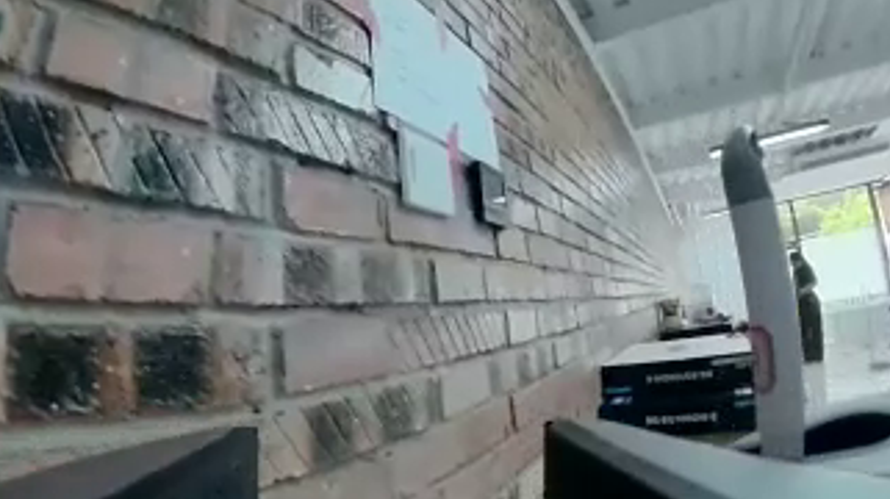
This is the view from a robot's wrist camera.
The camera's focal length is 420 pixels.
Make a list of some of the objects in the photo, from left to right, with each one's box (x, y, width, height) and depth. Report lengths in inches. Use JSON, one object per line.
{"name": "black wall switch", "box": [469, 161, 41, 66], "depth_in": 22.2}
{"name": "black box", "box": [599, 396, 158, 39], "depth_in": 27.3}
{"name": "black box", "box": [599, 335, 155, 59], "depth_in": 29.9}

